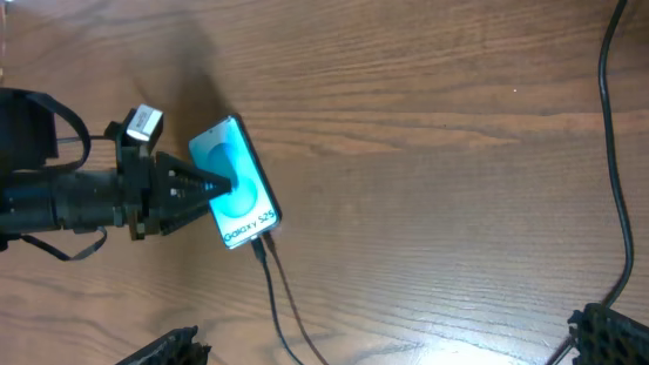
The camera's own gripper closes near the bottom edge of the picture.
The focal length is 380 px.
the phone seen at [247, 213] L/R of the gripper: Left.
depth of the phone: 430 mm.
